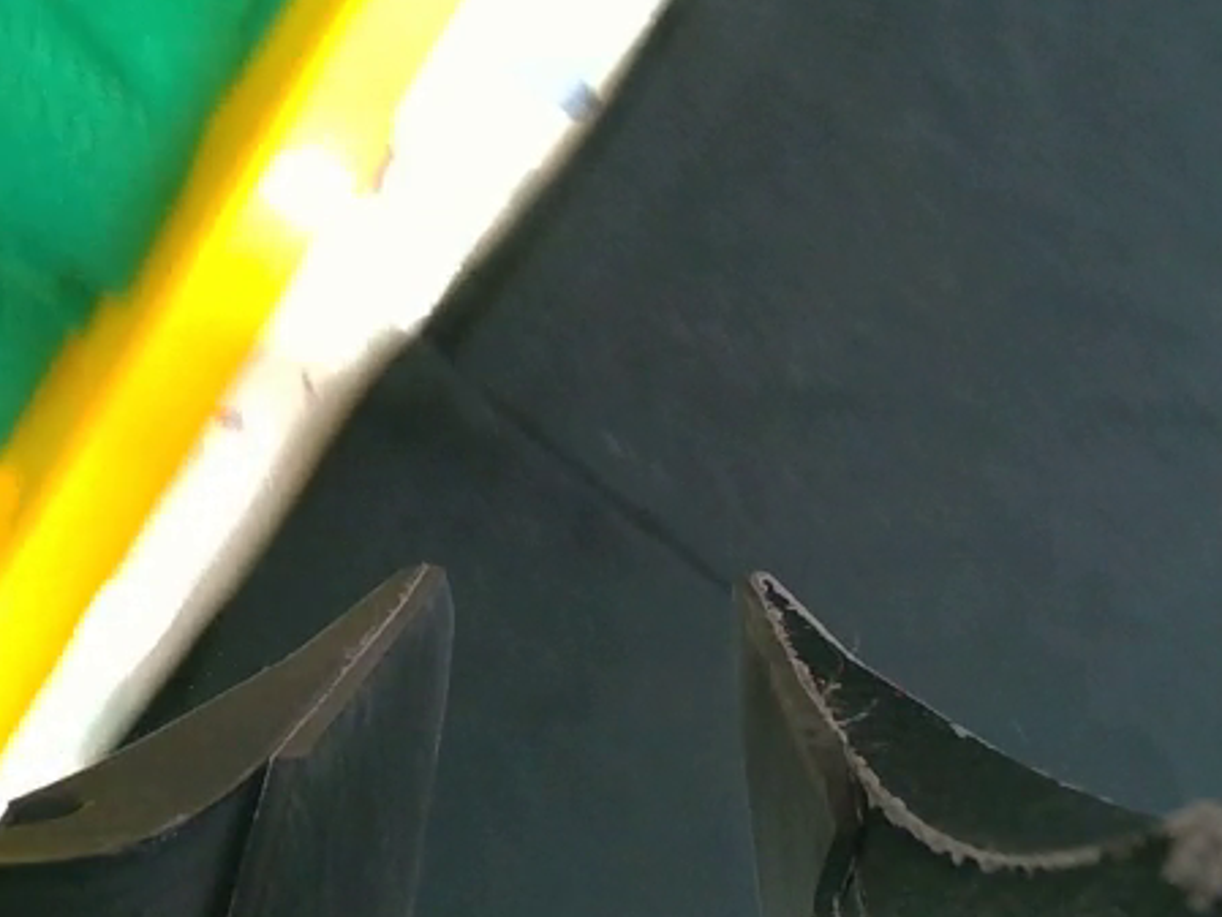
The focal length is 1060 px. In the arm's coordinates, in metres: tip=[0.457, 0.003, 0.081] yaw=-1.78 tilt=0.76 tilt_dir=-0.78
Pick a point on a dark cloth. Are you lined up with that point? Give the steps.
Dark cloth: at (989, 284)
Spot straight below the gripper: (444, 472)
Offset right in the picture ≈ 0.139 m
Offset up in the picture ≈ 0.030 m
Picture right, in the arm's axes = (cos(yaw), sin(yaw)) = (cos(-1.78), sin(-1.78)) = (-0.208, -0.978)
Picture up, in the arm's axes = (-sin(yaw), cos(yaw)) = (0.978, -0.208)
Move = offset right × picture right + offset up × picture up = 0.139 × (-0.208, -0.978) + 0.030 × (0.978, -0.208) = (0.000, -0.142) m
New position = tip + move = (0.457, 0.003) + (0.000, -0.142) = (0.457, -0.139) m
Length of the move = √(0.000² + (-0.142)²) = 0.142 m
Lined up (within 0.02 m)? 0.142 ≥ 0.02, so no
